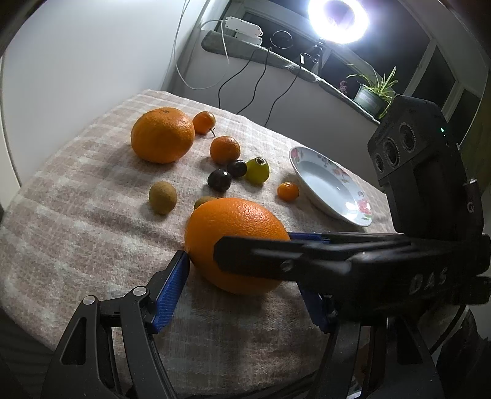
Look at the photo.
> If two balls were rolled at equal speed straight from the camera, one to the big orange at (236, 227) and one to the potted plant, which object would be hit later, the big orange at (236, 227) or the potted plant?
The potted plant.
> To correct an aim that landed on the potted plant when the big orange at (236, 227) was the target, which way in the image should it move, right or left?
Left.
> As a shutter curtain closes across the frame starting from the right, which is hidden last, the potted plant or the green fruit at (257, 170)?
The green fruit.
> Does a leftward nudge carry the white flowered plate at (331, 187) away from the centre or toward the centre of the image?
Toward the centre.
> Using a camera frame where z increases straight out from the lens, is the z value of the potted plant larger than that of the big orange at (236, 227)?
Yes.
